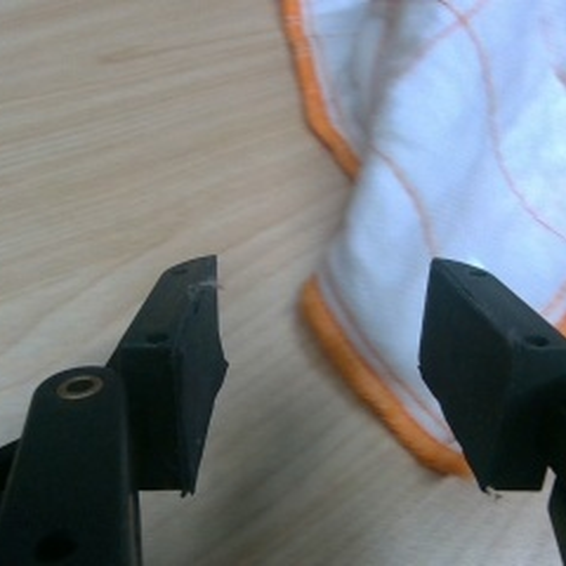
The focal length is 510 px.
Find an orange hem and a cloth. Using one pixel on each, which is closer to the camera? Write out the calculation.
Orange hem: at (437, 456), depth ≈ 13.0 cm
Cloth: at (545, 128), depth ≈ 19.2 cm
Comparison: 13.0 < 19.2
Closer: orange hem
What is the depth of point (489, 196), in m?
0.174
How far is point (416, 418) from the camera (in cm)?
13.4
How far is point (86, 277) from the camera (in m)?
0.151
